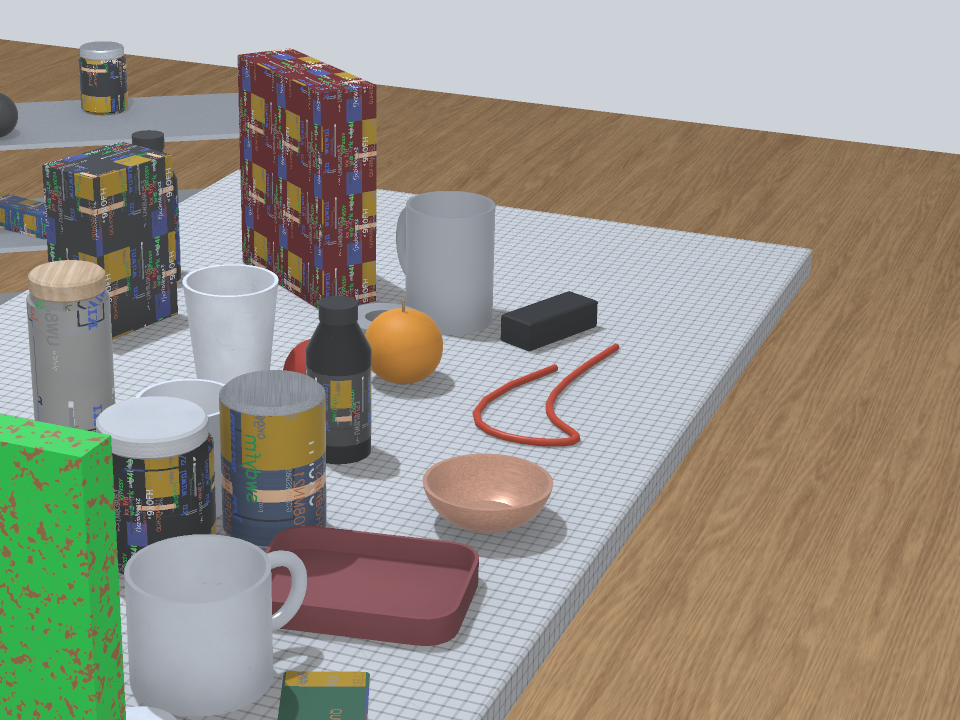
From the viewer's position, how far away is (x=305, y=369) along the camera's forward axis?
158.9cm

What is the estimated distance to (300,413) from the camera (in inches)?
53.59

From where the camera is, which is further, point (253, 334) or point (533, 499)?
point (253, 334)

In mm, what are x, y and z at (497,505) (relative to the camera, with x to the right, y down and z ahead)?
(13, 107, 1462)

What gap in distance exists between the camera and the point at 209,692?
1.19 m

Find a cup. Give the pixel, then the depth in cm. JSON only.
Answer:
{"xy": [231, 319], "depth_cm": 156.3}

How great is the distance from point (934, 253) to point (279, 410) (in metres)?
3.82

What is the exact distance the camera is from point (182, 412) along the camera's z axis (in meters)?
1.35

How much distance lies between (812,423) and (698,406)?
2363mm

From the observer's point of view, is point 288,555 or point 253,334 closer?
point 288,555

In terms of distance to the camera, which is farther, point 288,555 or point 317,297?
point 317,297

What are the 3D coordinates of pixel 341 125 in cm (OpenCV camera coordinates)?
(-12.4, -21.0, 177.5)

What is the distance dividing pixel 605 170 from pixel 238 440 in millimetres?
4245

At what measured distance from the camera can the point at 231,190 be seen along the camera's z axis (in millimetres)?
2167

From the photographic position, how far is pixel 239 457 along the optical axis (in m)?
1.37

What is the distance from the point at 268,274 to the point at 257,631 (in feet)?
1.55

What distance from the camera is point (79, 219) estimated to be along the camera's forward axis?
1.72 m

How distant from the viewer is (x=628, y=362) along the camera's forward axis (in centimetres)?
173.5
